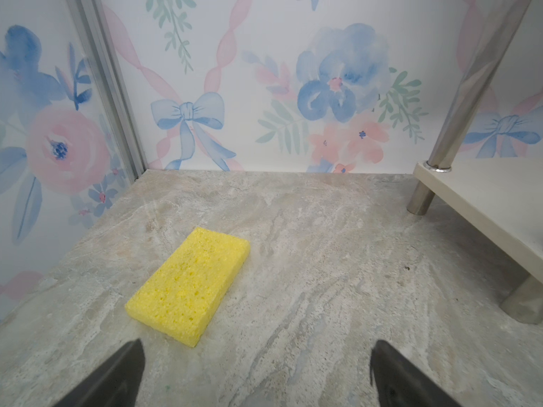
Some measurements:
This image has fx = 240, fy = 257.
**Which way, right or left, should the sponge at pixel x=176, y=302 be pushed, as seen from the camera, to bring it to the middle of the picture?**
right

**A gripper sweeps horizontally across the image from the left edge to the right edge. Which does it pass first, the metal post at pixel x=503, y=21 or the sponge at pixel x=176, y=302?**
the sponge

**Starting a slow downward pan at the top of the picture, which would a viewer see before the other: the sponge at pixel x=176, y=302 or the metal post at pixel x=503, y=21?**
the metal post

